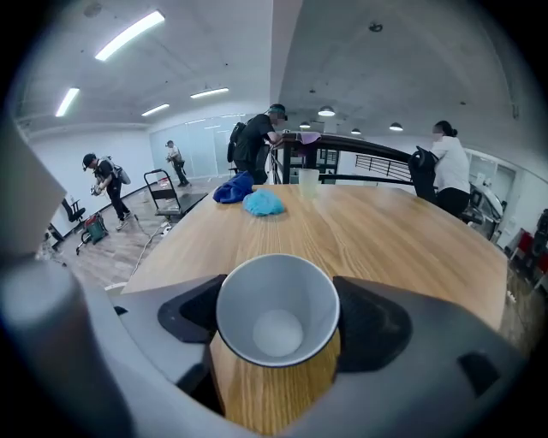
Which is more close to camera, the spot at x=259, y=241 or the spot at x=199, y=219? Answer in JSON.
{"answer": "spot at x=259, y=241"}
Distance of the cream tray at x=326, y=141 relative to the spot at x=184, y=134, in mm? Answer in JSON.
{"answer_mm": null}
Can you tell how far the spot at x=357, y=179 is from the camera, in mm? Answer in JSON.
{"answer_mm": 801}
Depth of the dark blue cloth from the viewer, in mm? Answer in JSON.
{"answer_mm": 440}
